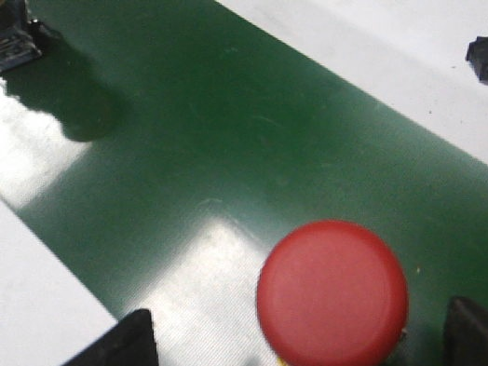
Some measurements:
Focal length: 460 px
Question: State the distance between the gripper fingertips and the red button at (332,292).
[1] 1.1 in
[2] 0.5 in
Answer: [1]

